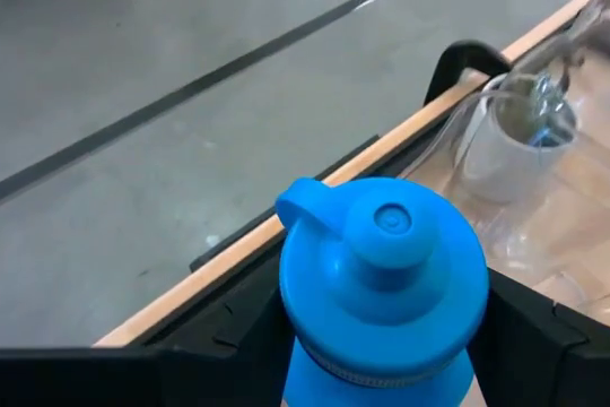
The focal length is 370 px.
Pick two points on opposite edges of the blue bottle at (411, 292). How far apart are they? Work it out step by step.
Real size ~ 4.4 cm
Edges: (280, 292), (487, 292)
Size in pixels = 487 - 280 = 207 px
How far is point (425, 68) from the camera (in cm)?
161.2
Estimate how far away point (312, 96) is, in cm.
151.3
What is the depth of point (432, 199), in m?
0.087
